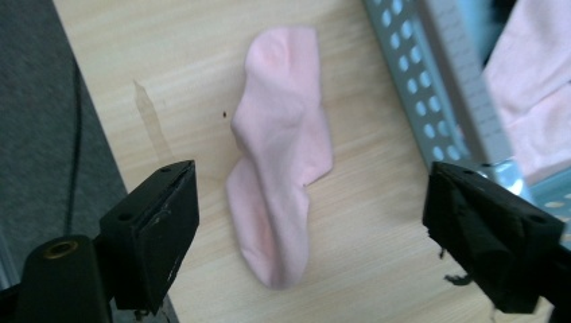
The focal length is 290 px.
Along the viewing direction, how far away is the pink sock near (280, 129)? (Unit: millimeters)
Approximately 186 mm.

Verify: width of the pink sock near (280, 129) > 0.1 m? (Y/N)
N.

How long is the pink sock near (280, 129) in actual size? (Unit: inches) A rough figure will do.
Approximately 7 in.

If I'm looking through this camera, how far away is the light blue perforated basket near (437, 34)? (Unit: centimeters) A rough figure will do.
Approximately 12 cm.

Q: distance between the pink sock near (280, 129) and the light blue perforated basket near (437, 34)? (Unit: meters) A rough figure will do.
Approximately 0.10 m.

